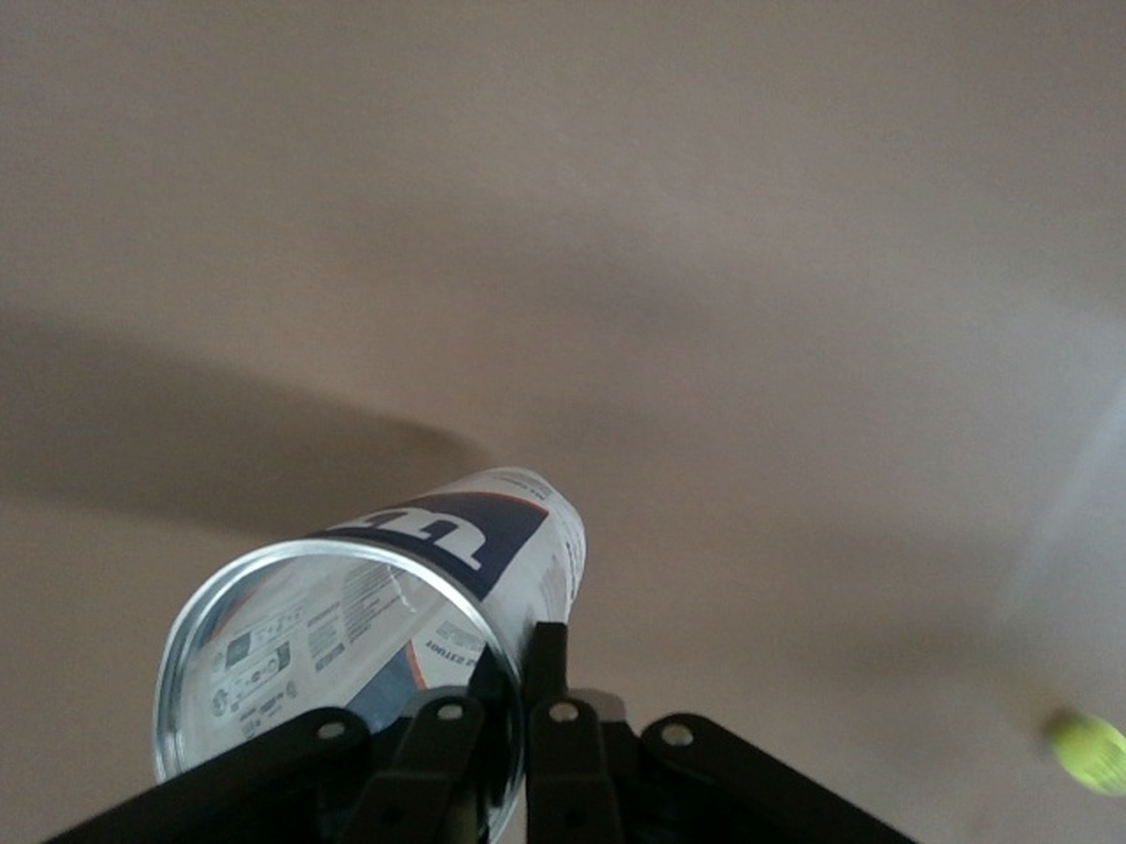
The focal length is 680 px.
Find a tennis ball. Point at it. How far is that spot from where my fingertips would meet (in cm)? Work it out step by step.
Where the fingertips would meet: at (525, 687), depth ≈ 16.4 cm
Tennis ball: at (1088, 746), depth ≈ 71.3 cm
Ahead = object depth - fingertip depth = 71.3 - 16.4 = 54.9 cm
Right of the fingertips ≈ 55.7 cm
Down from the fingertips ≈ 27.1 cm
Total distance = sqrt(ahead^2 + right^2 + down^2) = sqrt(54.9^2 + 55.7^2 + 27.1^2) = 82.8 cm
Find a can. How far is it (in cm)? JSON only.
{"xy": [373, 611], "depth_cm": 21.0}
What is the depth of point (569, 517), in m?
0.26
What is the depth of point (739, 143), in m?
0.34
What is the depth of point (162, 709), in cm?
14.4
